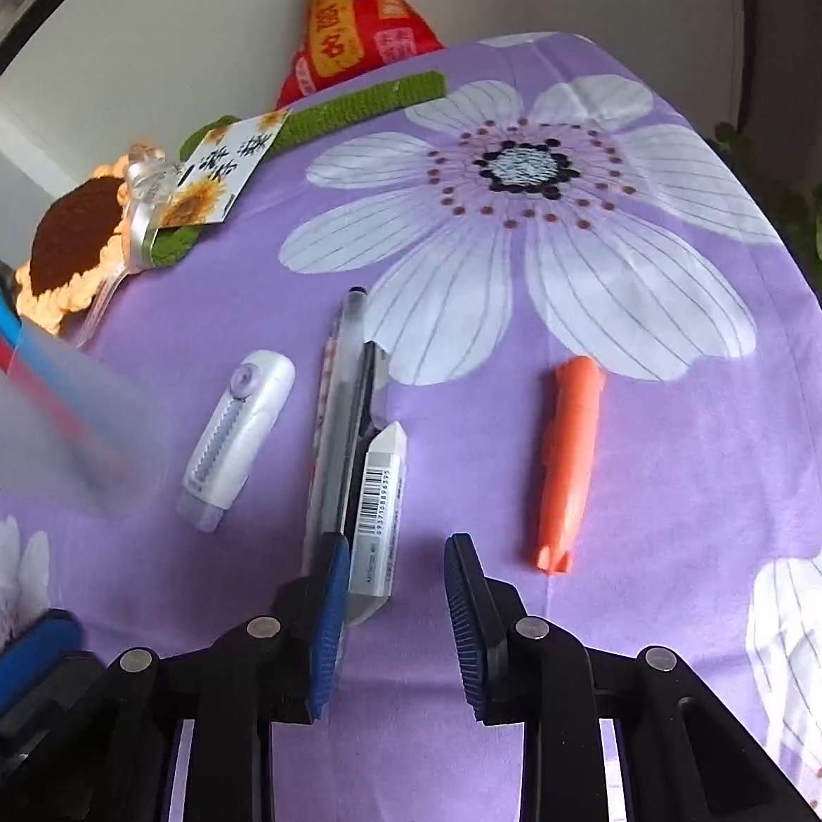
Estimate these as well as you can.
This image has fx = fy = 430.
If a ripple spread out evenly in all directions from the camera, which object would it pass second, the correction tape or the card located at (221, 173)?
The card.

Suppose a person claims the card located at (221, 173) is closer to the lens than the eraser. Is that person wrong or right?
Wrong.

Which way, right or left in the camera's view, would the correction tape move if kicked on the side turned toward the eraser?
Left.

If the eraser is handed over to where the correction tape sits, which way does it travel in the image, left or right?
Left.

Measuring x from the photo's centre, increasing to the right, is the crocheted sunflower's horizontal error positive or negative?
Negative.

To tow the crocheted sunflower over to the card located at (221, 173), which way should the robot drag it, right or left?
Right.

